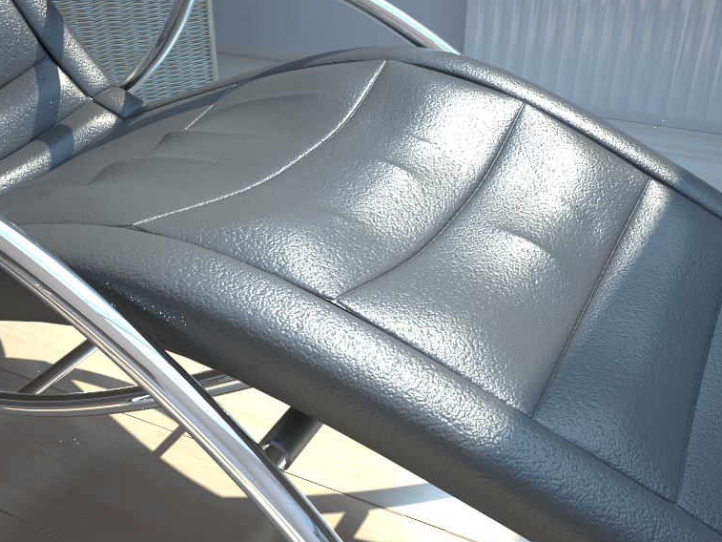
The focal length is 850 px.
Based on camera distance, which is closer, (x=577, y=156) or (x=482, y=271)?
(x=482, y=271)

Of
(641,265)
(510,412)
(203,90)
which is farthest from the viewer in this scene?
(203,90)

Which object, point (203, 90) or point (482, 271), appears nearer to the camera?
point (482, 271)

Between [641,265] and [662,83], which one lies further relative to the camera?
[662,83]

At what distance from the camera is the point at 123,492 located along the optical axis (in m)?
1.20

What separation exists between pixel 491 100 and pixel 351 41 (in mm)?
1918

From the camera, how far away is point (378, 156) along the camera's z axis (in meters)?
0.95

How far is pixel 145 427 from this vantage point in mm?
1328

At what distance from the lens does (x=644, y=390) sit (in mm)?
757

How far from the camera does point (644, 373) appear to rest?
78cm

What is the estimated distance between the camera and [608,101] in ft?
8.21

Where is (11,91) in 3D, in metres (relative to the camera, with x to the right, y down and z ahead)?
(-0.57, -0.29, 1.35)

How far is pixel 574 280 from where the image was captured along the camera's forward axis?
885mm

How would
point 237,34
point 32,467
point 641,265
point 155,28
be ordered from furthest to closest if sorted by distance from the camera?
point 237,34 > point 155,28 > point 32,467 > point 641,265

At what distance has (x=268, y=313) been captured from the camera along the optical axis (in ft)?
2.13

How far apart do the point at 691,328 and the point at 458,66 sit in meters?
0.47

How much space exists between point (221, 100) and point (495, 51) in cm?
154

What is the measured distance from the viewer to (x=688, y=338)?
86 cm

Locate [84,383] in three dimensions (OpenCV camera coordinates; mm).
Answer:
(-476, 193, 1428)

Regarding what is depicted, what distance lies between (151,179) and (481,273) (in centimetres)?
38

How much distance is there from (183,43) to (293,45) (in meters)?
0.69

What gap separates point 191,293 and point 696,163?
189 centimetres

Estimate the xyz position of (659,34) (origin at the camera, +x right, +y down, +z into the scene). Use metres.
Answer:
(0.81, -0.64, 2.36)
